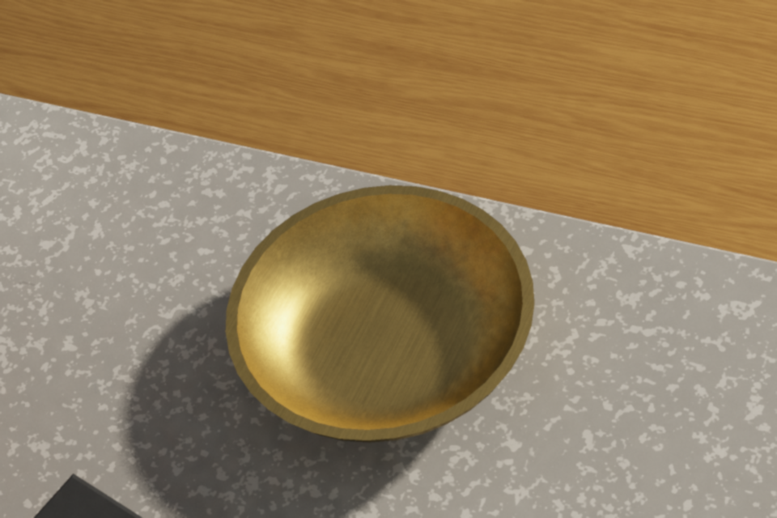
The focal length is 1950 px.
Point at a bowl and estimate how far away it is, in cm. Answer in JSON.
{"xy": [380, 313], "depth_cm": 50.9}
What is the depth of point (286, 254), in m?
0.512
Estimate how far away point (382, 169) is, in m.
1.606
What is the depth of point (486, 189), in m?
1.578
